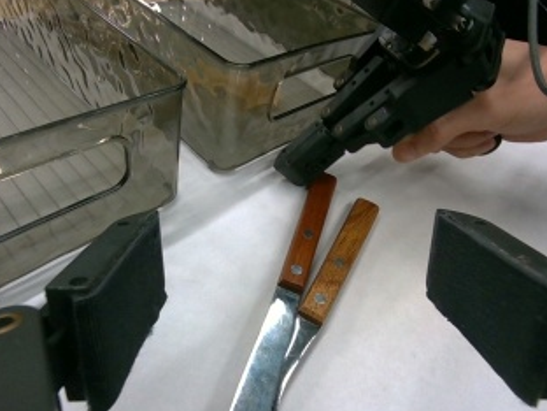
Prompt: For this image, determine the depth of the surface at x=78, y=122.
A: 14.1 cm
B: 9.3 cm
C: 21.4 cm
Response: A: 14.1 cm

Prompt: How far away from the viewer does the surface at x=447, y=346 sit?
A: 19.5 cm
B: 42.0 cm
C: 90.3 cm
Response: A: 19.5 cm

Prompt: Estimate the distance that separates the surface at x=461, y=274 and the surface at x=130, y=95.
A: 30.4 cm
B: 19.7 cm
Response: B: 19.7 cm

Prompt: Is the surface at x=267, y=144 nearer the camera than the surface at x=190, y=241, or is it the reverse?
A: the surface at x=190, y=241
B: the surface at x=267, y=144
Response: A: the surface at x=190, y=241

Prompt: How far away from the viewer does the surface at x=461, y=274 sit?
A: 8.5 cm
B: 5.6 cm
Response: A: 8.5 cm

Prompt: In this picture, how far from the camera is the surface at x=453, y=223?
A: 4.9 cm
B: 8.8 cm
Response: B: 8.8 cm

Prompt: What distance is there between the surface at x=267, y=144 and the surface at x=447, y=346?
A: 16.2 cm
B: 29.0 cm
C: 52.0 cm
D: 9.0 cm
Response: A: 16.2 cm

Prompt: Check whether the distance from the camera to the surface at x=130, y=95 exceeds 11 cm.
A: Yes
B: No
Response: A: Yes

